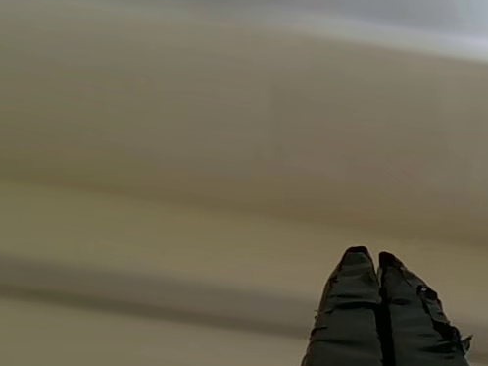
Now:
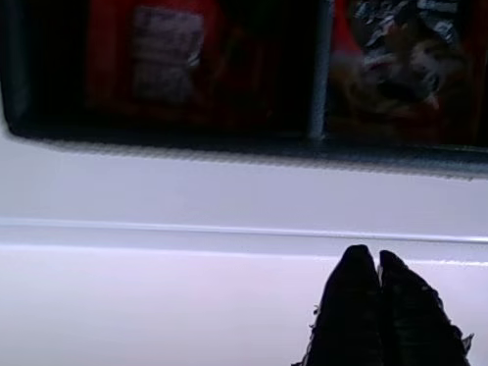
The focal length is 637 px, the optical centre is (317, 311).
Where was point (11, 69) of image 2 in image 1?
out of view
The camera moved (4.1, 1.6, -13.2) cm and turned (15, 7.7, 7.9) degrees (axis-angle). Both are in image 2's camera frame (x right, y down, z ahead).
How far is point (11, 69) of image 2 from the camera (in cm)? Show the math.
Same point in image 1: out of view, so can't triangulate
Depth ≈ 15.2 cm
